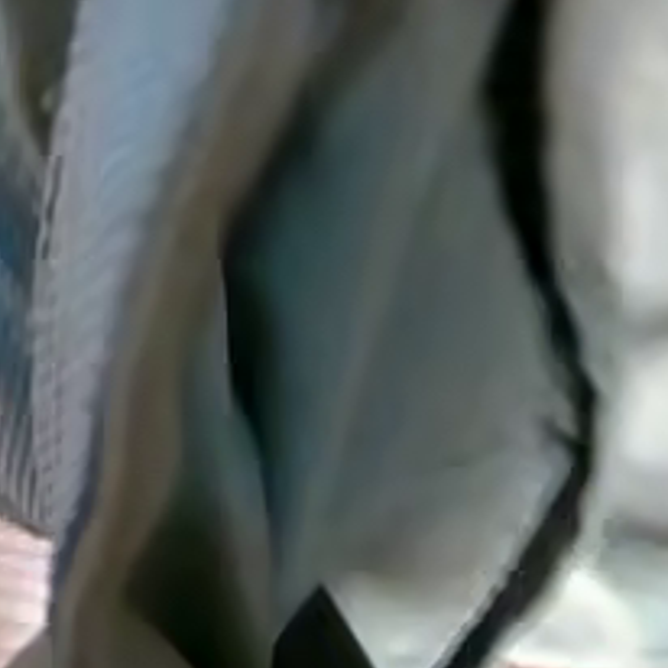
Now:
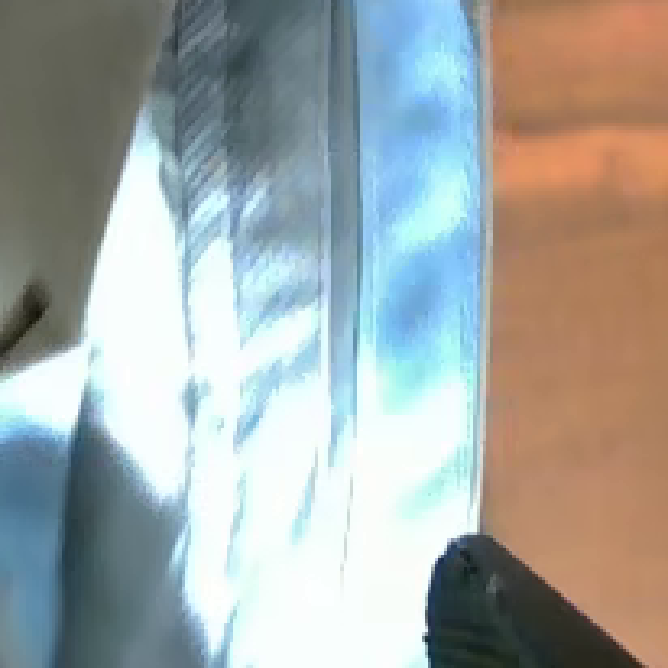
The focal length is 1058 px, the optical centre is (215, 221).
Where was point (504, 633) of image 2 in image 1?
on the gripper
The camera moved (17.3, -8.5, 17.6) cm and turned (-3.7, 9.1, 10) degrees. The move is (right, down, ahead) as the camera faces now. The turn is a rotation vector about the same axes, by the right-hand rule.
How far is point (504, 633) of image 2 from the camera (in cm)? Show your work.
Same point in image 1: it moves with the camera, so can't triangulate
Depth by eye ≈ 7.4 cm
